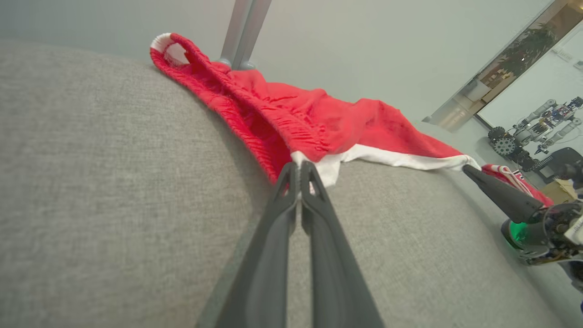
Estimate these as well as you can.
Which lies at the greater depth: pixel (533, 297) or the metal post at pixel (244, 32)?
the metal post at pixel (244, 32)
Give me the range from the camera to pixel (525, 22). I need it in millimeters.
757 millimetres
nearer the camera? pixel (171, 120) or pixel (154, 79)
pixel (171, 120)
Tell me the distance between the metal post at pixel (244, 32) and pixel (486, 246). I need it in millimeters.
538 millimetres
